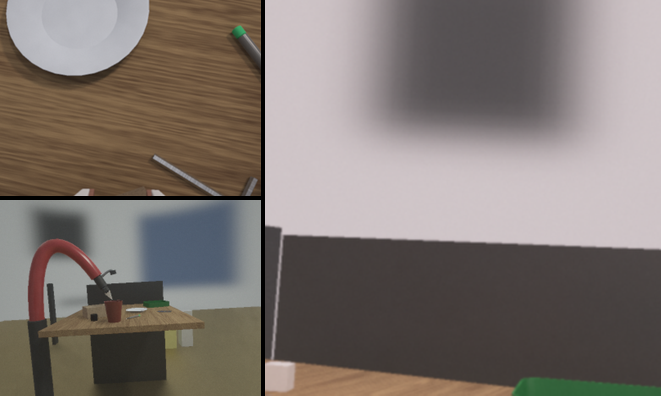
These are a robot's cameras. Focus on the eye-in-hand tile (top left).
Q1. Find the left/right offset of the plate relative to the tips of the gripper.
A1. 1.8 inches to the left, approximately.

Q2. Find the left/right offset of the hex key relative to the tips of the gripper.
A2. 3.0 inches to the right, approximately.

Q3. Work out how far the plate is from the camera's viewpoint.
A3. Roughly 10.6 inches from the viewpoint.

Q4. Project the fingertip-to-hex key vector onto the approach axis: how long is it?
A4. Around 3.0 inches forward.

